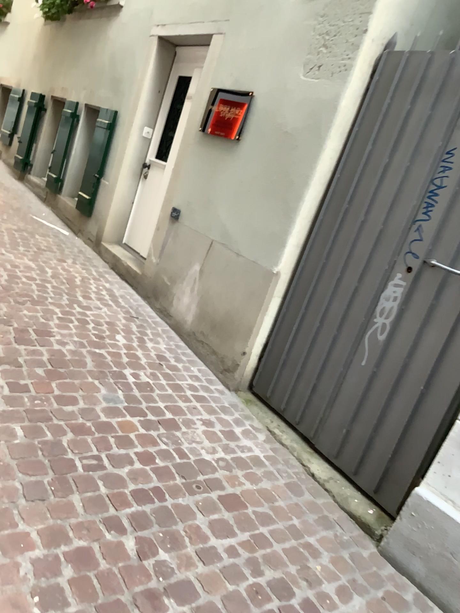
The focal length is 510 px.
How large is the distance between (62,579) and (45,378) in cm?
113

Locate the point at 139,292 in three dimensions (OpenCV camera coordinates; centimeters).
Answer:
(-74, -6, 417)

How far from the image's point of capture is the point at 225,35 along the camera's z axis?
362 centimetres

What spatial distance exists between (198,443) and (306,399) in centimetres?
66

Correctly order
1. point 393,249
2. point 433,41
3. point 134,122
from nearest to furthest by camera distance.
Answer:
point 393,249 → point 433,41 → point 134,122

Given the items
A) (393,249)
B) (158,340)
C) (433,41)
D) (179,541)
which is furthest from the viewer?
(158,340)

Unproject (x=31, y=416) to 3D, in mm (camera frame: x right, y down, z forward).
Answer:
(-817, 482, 2109)

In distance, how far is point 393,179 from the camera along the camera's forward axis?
252 centimetres

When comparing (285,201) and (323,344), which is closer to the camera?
(323,344)

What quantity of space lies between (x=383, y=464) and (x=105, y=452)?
48.0 inches

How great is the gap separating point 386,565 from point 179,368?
1.57 meters

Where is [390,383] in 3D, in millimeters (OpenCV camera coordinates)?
(741, 383, 2350)

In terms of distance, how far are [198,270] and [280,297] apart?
2.44 ft

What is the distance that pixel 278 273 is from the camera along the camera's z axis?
2.91m

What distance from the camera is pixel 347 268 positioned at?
8.75 feet

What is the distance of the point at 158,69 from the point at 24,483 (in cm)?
390

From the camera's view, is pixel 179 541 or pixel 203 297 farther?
pixel 203 297

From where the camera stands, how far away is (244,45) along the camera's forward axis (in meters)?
3.42

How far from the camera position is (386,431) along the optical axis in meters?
2.32

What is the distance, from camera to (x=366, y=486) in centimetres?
235

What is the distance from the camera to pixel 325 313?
2.73m

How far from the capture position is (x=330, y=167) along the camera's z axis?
111 inches

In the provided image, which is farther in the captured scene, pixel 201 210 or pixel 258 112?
pixel 201 210
